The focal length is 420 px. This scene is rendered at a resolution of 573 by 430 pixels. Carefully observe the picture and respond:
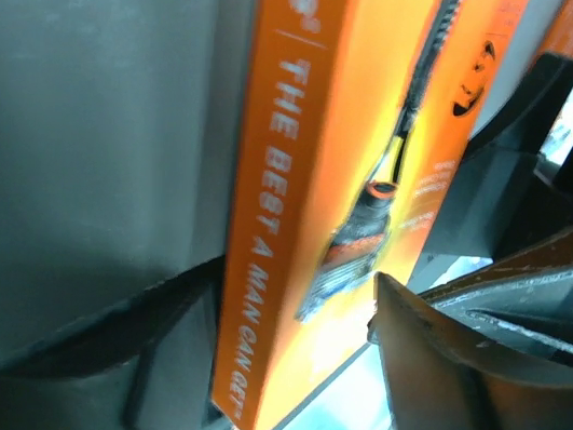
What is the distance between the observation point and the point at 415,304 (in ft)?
0.357

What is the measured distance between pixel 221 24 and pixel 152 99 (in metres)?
0.021

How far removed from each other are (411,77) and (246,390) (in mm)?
104

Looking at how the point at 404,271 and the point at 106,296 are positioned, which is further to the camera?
the point at 404,271

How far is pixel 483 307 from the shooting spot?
14.1 centimetres

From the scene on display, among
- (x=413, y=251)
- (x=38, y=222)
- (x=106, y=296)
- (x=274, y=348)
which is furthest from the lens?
(x=413, y=251)

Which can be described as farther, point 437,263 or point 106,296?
point 437,263

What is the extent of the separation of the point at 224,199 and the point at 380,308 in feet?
0.211

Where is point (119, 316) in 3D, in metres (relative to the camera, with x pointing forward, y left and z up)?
(0.102, 0.041, -0.025)

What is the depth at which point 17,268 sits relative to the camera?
77 mm

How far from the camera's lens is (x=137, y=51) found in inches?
2.93

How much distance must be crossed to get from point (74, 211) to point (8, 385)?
1.68 inches

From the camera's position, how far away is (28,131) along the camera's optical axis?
6.7 centimetres

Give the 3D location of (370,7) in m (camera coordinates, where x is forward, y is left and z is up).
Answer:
(0.077, -0.015, 0.038)

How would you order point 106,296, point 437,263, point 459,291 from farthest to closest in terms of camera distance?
point 437,263 → point 459,291 → point 106,296

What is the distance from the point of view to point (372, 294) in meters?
0.163

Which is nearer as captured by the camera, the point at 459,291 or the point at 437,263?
the point at 459,291

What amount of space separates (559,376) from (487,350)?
0.018m

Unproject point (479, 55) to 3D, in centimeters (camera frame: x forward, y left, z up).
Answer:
(12.7, -5.8, 4.8)

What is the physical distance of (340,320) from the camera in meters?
0.148

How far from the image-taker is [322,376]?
16.6 cm

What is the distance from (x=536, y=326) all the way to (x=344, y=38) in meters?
0.122

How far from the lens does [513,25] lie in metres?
0.135
